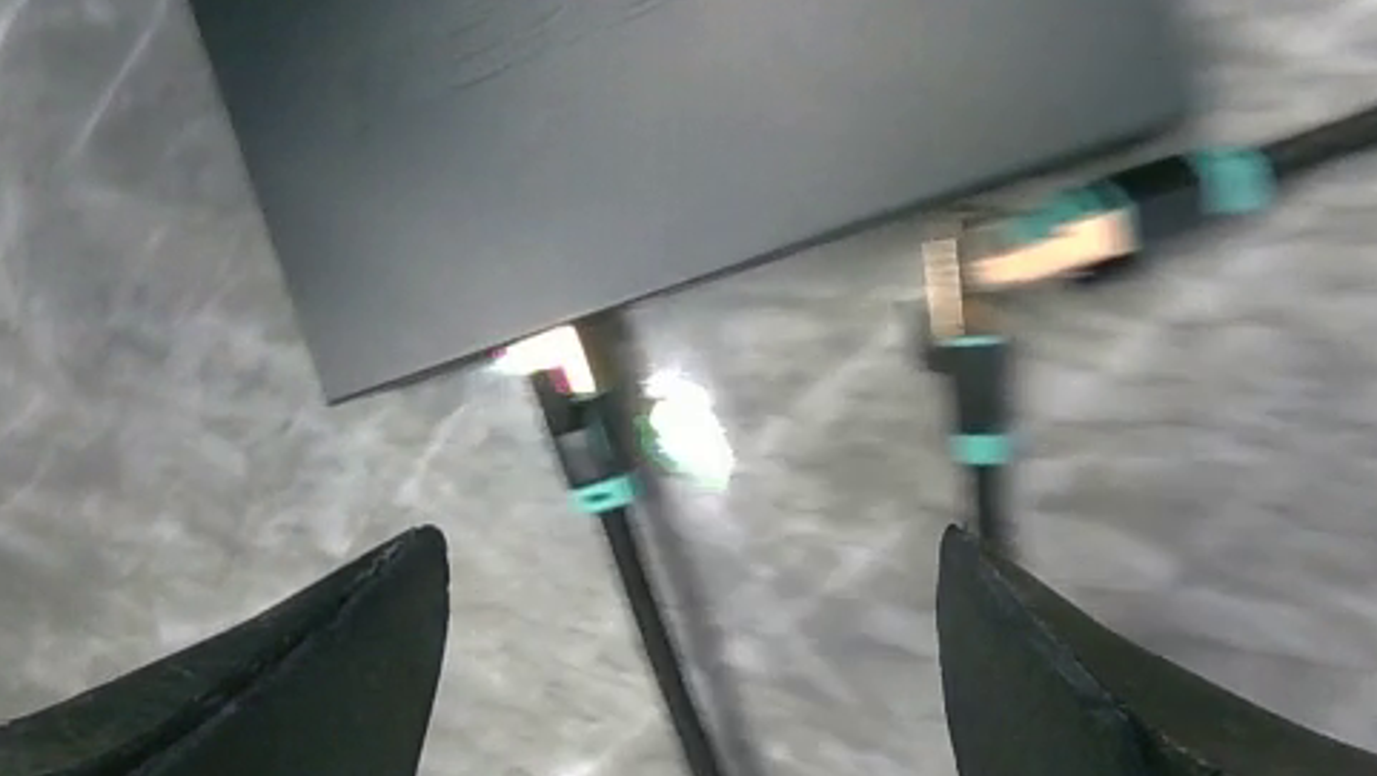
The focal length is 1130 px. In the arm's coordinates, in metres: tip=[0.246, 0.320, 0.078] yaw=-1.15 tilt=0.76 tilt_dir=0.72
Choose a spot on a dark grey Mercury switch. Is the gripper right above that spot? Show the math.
Dark grey Mercury switch: pixel (579, 24)
Spot straight below the gripper: (798, 462)
Error right in the picture ≈ -0.033 m
Error up in the picture ≈ 0.077 m
Picture right, in the arm's axes = (cos(yaw), sin(yaw)) = (cos(-1.15), sin(-1.15)) = (0.408, -0.913)
Picture up, in the arm's axes = (-sin(yaw), cos(yaw)) = (0.913, 0.408)
Move = error right · picture right + error up · picture up = -0.033 · (0.408, -0.913) + 0.077 · (0.913, 0.408) = (0.057, 0.062) m
Goal = tip + move = (0.246, 0.320) + (0.057, 0.062) = (0.303, 0.382) m
Length of the move = √(0.057² + 0.062²) = 0.084 m
Lined up (within 0.02 m)? 0.084 ≥ 0.02, so no
